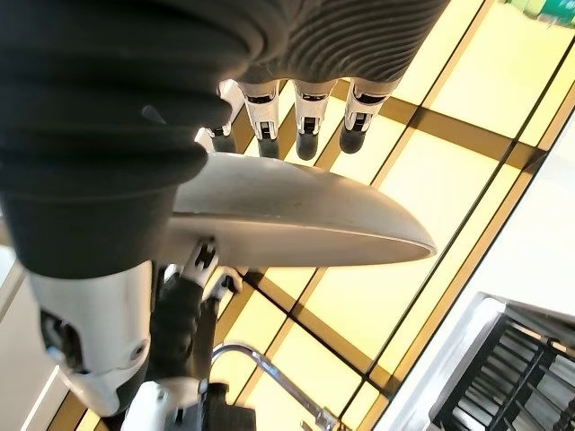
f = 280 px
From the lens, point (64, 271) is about 6 centimeters away.
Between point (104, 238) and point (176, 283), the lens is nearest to point (104, 238).
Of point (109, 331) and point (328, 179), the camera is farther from point (328, 179).
